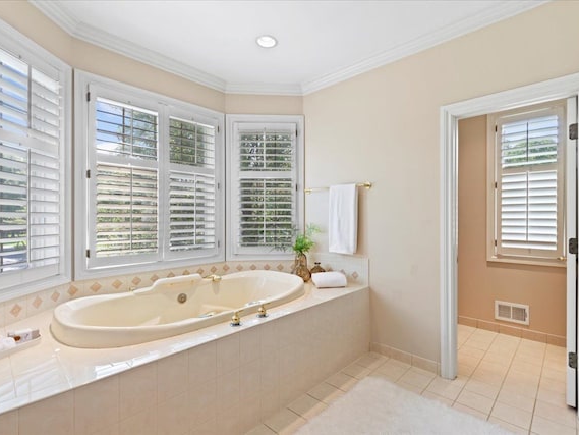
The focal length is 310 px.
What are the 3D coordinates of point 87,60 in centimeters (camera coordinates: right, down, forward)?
(-147, -114, 234)

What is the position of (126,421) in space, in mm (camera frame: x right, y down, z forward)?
(-674, 847, 1333)

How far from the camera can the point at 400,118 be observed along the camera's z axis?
252 centimetres

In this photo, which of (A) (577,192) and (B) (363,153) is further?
(B) (363,153)

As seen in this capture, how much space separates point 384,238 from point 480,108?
120 centimetres

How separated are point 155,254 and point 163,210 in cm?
38

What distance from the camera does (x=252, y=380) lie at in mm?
1789

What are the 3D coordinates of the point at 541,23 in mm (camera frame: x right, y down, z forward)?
(1569, -1201, 1863)

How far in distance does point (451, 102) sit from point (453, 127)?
185 millimetres

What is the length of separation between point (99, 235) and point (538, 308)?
387 cm

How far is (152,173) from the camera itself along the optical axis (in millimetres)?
2681

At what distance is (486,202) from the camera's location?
3157 millimetres

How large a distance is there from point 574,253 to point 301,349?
5.88ft

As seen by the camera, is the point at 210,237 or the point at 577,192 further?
the point at 210,237

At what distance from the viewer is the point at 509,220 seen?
118 inches

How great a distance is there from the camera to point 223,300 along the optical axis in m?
2.82

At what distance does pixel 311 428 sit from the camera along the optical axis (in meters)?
1.77

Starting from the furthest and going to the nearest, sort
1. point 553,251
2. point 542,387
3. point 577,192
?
point 553,251
point 542,387
point 577,192

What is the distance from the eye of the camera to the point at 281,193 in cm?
326

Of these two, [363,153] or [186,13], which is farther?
[363,153]

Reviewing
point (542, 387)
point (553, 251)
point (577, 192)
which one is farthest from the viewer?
point (553, 251)

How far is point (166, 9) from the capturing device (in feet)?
6.90

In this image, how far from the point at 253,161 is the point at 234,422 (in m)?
2.28
